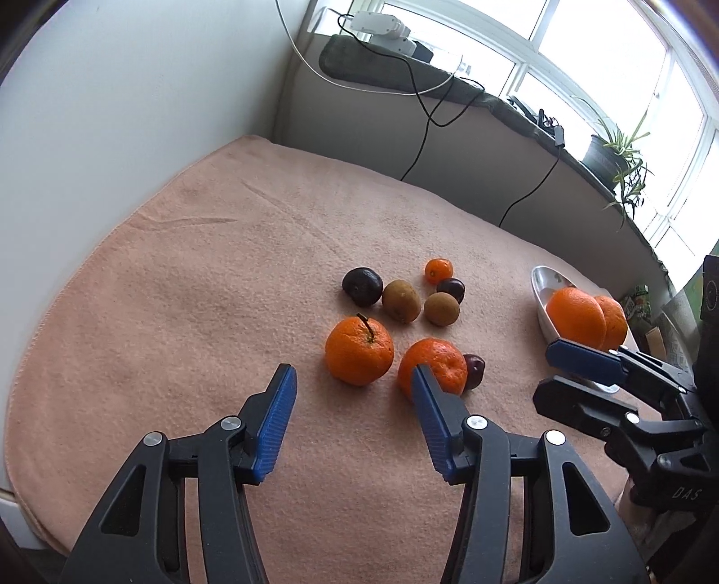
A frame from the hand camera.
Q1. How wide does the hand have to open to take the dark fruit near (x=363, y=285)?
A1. 25 millimeters

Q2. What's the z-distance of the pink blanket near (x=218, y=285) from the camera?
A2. 162 millimeters

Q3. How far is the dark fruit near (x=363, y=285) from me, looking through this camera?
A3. 184 millimeters

